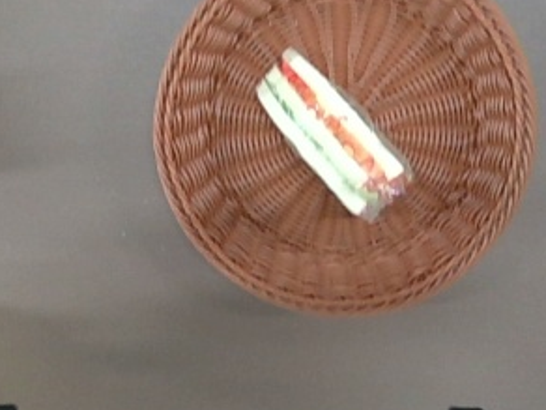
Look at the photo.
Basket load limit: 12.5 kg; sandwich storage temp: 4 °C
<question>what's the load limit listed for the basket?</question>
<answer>The basket's load limit is listed as 12.5 kg.</answer>
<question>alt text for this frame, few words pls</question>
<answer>Wrapped sandwich in a round wicker basket</answer>
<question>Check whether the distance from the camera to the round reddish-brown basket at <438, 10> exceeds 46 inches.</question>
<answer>Nope</answer>
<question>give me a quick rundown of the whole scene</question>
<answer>A round reddish-brown woven basket sits on a plain grey surface, cut off by the top of the frame. Inside it is one sandwich in clear wrap, with white bread and layers of red-orange and green filling. Small dark shapes show at the bottom edge of the image, probably parts of the gripper.</answer>
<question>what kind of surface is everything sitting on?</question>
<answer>It's a plain, smooth grey surface.</answer>
